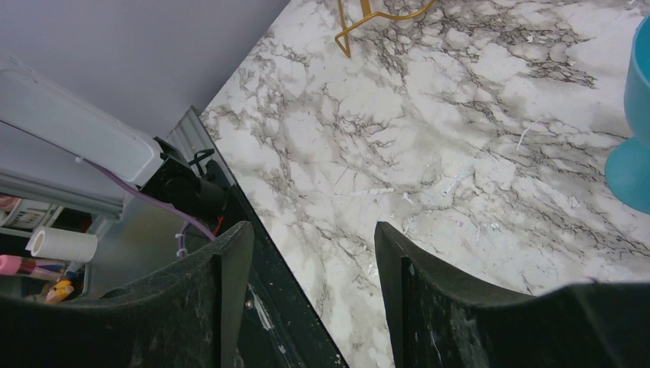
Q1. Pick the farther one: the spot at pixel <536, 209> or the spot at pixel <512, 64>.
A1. The spot at pixel <512, 64>

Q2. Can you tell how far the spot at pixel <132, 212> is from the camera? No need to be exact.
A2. 73cm

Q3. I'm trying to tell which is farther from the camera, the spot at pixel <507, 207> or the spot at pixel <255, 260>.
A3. The spot at pixel <255, 260>

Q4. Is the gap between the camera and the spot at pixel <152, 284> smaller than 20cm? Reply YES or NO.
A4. YES

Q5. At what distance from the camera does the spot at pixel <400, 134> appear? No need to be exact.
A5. 42cm

